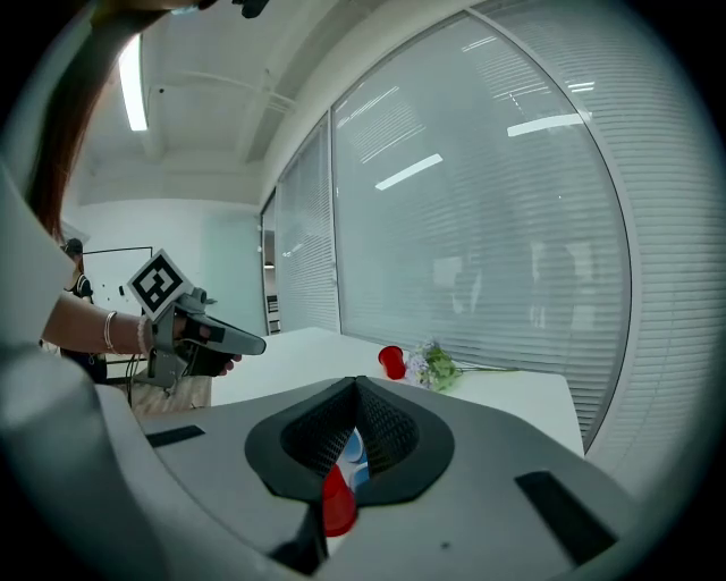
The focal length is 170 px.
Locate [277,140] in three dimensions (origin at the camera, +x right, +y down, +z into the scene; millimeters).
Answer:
(-1094, -2017, 1723)

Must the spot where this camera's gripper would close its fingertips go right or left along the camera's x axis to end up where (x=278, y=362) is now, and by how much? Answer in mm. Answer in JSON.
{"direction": "left", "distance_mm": 277}

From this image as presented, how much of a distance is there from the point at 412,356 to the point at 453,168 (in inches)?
22.48

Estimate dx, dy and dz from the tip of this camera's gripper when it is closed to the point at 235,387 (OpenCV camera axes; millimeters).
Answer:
(-329, 211, 263)

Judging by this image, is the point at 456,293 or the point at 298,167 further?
the point at 298,167

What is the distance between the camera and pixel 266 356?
0.597 metres

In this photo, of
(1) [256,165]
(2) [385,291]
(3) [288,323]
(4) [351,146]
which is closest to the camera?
(2) [385,291]

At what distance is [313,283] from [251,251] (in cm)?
179.8

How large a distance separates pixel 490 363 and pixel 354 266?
65.4 centimetres

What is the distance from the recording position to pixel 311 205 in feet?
3.567

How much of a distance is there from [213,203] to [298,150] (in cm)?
170.5

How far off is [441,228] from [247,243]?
260.2 centimetres

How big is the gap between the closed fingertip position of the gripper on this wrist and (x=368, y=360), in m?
0.476

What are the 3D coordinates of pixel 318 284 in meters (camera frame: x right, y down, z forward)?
(-0.257, -0.040, 1.056)

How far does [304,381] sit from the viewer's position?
0.422 metres

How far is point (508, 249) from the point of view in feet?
1.171

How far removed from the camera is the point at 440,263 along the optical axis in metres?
0.504

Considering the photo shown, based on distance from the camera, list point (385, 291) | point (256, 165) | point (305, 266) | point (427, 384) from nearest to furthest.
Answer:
point (427, 384) < point (385, 291) < point (305, 266) < point (256, 165)

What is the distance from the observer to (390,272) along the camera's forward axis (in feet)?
2.132

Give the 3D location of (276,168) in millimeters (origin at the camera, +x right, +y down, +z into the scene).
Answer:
(-979, -1444, 1657)

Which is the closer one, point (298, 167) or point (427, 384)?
point (427, 384)

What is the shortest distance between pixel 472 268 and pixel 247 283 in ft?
8.555

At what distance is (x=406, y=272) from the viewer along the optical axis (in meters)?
0.600

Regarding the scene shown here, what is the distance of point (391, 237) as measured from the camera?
0.633 m

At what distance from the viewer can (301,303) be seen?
126.1cm

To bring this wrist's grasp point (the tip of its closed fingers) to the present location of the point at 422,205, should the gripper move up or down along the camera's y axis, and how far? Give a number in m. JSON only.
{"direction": "up", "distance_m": 0.340}

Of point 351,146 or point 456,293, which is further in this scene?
point 351,146
